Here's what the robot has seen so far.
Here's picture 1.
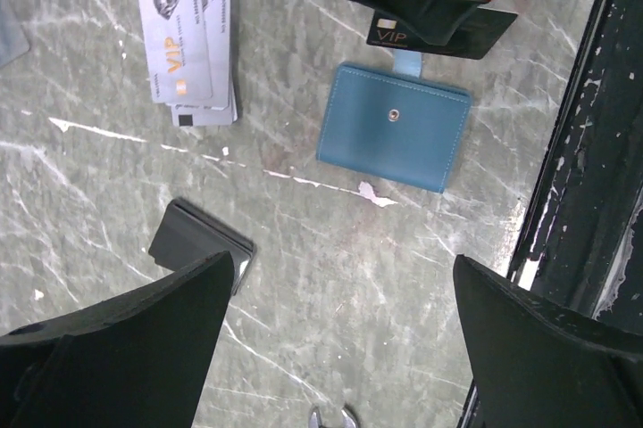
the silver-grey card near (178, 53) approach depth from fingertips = 215 millimeters.
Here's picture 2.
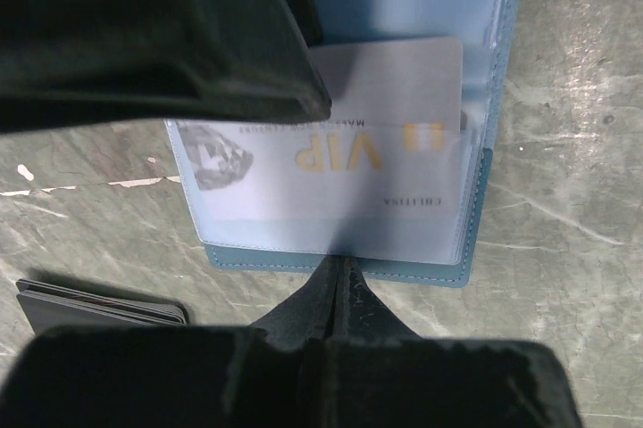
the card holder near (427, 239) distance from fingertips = 35 millimeters.
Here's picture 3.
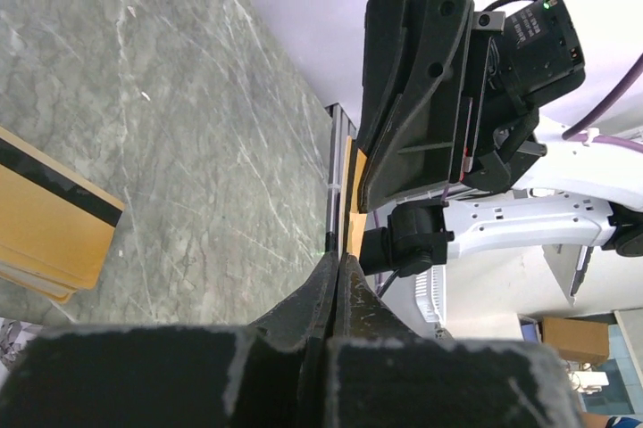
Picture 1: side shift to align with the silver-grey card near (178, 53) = Left by 140 millimeters.
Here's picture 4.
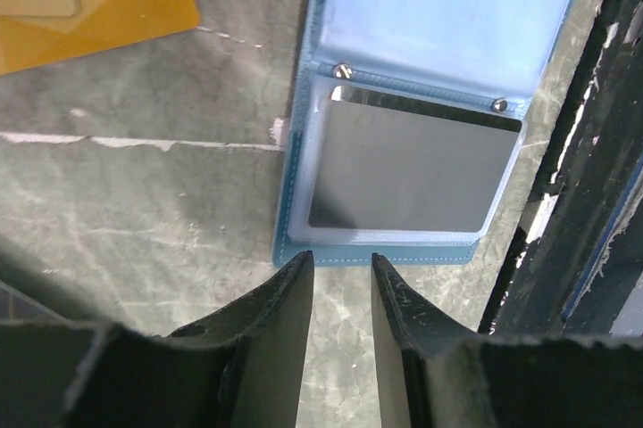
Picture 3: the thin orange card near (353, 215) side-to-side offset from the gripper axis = Right by 4 millimeters.
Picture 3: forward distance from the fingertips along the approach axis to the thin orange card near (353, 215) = 28 millimeters.
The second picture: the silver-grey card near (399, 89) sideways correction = Right by 17 millimeters.
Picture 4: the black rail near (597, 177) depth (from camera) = 212 millimeters.
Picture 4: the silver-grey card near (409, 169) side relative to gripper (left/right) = Right.
